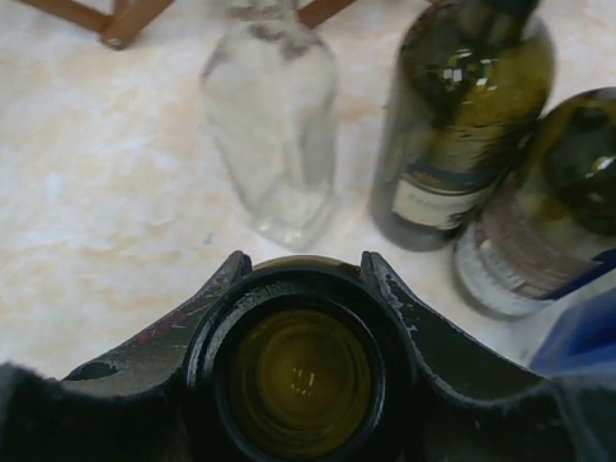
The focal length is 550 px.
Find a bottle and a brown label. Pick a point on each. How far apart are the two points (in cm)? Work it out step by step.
Bottle: pixel (473, 81), depth ≈ 22.8 cm
Brown label: pixel (532, 267), depth ≈ 27.4 cm
Difference across the image ≈ 9.4 cm
Depth difference = 27.4 − 22.8 = 4.6 cm
Distance = √(difference across the image² + depth difference²) = √(9.4² + 4.6²) = 10.5 cm
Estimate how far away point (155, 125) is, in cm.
45.5
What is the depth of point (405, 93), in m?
0.252
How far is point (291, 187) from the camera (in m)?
0.319
